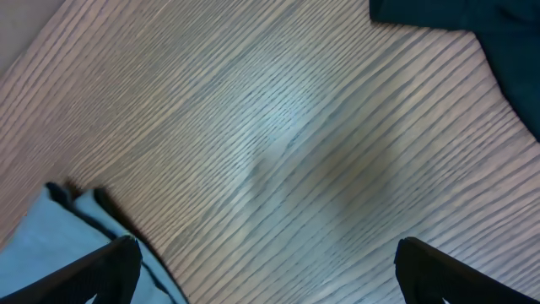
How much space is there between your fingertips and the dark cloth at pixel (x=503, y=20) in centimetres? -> 25.2 cm
